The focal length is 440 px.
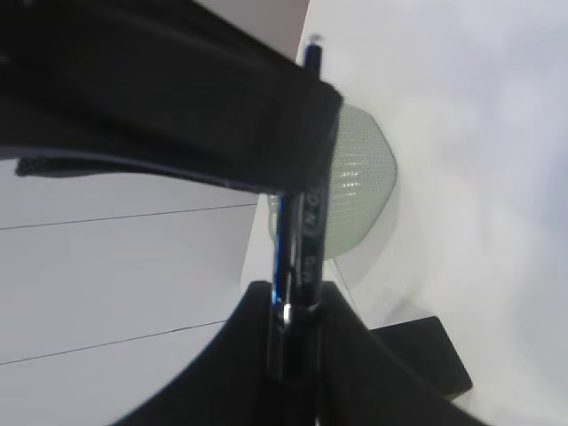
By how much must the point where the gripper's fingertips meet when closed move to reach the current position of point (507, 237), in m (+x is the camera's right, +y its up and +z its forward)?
(0.176, 0.000, 0.232)

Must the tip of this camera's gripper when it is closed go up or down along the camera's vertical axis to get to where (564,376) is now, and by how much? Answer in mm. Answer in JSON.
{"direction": "down", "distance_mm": 98}

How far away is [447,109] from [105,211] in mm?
1114

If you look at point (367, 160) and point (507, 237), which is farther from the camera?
point (367, 160)

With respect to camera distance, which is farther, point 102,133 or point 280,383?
point 280,383

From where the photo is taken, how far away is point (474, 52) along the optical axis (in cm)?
36.6

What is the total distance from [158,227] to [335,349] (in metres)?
1.258

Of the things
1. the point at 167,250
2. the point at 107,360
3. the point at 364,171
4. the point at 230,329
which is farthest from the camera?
the point at 167,250

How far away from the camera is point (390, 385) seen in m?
0.072

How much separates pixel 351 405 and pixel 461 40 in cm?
38.0

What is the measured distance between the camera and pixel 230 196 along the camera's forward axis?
1410 mm

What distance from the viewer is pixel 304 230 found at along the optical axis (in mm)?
91

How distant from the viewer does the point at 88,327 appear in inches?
42.08

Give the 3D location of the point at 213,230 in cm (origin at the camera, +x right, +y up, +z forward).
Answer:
(-21.4, -9.7, 131.8)

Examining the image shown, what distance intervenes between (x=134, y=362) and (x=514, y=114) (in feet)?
3.254

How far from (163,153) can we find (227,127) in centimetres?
1.2

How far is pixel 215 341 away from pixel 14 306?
119.0 centimetres

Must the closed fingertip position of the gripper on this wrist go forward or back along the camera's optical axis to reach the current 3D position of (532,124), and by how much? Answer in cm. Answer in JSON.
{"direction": "forward", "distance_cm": 20.1}

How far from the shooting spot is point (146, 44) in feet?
0.220

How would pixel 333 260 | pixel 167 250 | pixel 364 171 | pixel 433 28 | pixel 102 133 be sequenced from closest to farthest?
pixel 102 133
pixel 433 28
pixel 364 171
pixel 333 260
pixel 167 250

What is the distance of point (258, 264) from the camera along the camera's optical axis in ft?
3.459

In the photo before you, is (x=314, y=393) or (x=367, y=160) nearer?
(x=314, y=393)

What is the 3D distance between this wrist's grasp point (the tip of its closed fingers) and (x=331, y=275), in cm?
56.6

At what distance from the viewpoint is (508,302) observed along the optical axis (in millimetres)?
359

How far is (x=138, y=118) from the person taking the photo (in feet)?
0.226

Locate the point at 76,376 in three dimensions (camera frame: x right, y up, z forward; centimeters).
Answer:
(-47.0, -40.4, 99.8)

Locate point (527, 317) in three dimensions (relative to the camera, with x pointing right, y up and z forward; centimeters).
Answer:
(18.9, -9.3, 34.3)
